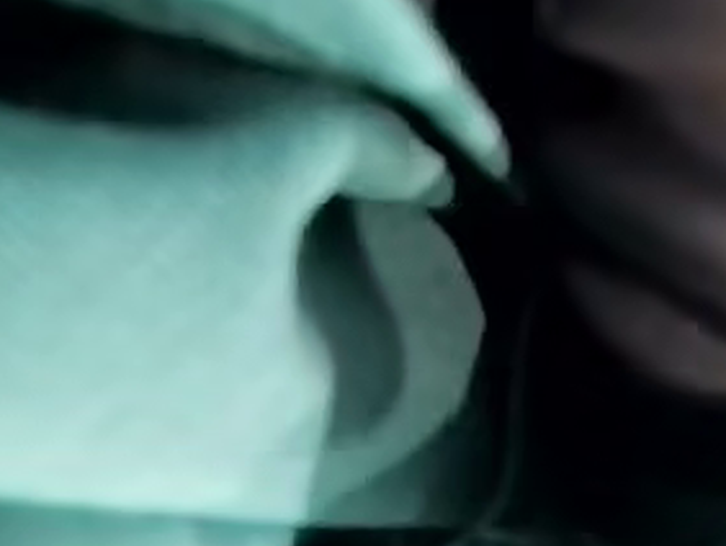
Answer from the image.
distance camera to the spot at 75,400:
8 centimeters
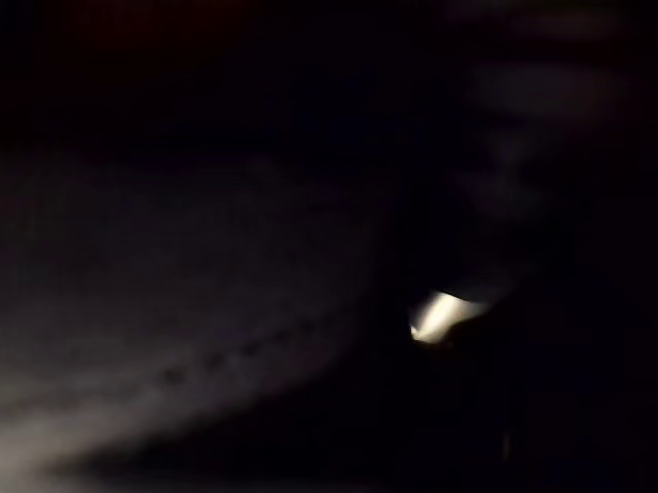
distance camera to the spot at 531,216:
9 centimeters
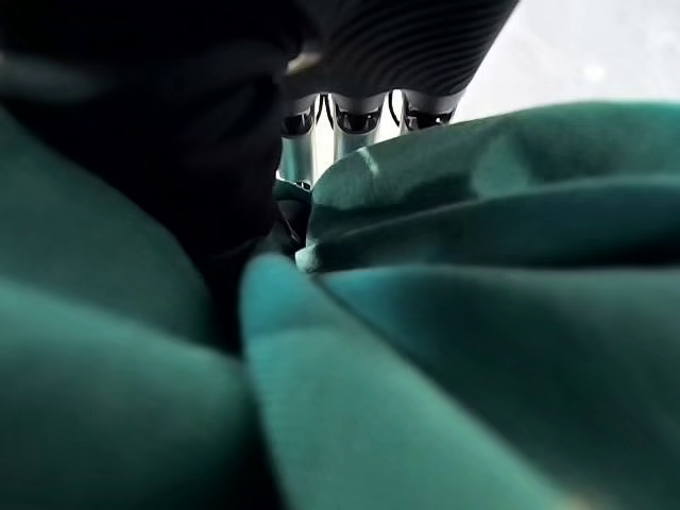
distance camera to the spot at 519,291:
7 centimeters
